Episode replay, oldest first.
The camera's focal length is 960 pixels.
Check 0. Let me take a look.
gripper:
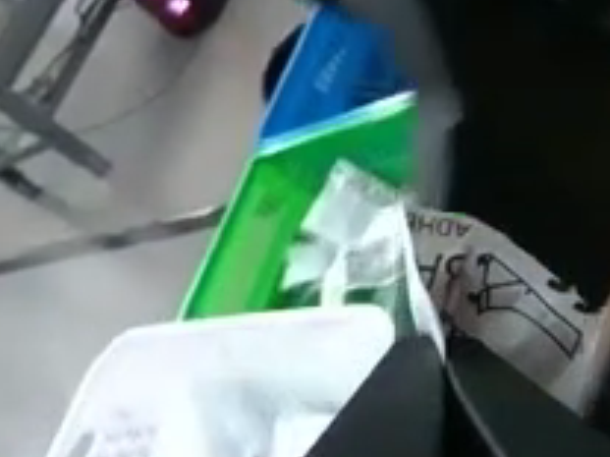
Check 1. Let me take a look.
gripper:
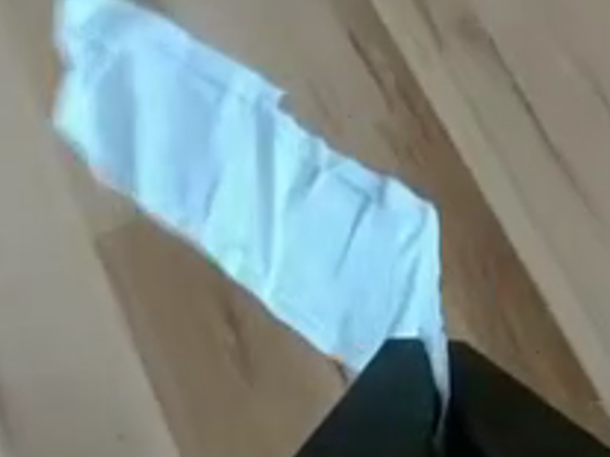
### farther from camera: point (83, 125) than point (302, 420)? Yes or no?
yes

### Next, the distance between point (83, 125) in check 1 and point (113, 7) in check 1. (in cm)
approx. 3 centimetres

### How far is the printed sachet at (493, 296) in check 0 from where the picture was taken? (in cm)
approx. 13 centimetres

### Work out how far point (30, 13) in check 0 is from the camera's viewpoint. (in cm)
approx. 372 centimetres

